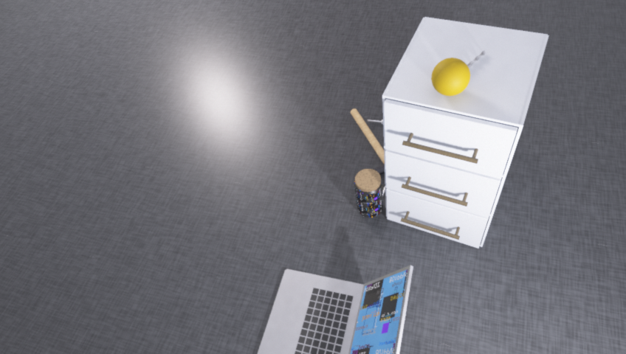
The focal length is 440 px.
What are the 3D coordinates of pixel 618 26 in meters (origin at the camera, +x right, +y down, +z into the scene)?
(1.135, -0.559, 1.655)

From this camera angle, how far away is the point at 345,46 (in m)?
1.824

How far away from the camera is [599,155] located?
4.395ft

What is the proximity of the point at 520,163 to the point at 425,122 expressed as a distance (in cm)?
60.3

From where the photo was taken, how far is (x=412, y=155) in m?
1.029

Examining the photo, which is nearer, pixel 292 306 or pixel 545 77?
pixel 292 306

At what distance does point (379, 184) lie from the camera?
1.222 meters

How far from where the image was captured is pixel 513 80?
35.57 inches

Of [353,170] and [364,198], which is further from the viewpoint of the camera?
[353,170]

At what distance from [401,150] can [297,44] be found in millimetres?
1017

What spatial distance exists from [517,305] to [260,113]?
1057 millimetres

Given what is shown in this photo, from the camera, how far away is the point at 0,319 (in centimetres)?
131.2

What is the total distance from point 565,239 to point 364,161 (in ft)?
2.012

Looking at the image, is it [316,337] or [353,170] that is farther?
[353,170]

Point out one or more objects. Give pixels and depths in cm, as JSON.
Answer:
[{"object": "jar", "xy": [369, 192], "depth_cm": 122.3}, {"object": "ball", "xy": [450, 77], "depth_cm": 84.9}]

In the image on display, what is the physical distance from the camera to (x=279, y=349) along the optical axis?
112.9 centimetres

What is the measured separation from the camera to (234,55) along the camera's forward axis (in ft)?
6.220

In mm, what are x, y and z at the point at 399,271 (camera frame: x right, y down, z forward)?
(206, 225, 1064)
